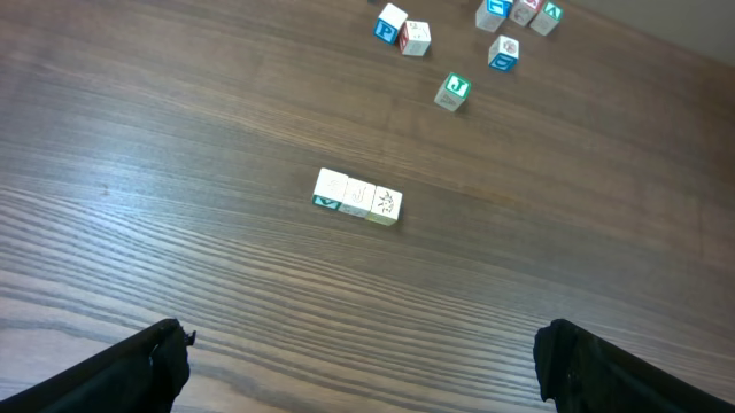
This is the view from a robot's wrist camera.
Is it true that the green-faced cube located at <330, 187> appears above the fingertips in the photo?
yes
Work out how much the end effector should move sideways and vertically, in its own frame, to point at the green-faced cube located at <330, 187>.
left: 4.0 centimeters; down: 7.6 centimeters
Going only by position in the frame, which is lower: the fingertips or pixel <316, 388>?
pixel <316, 388>
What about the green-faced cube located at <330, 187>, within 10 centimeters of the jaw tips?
no
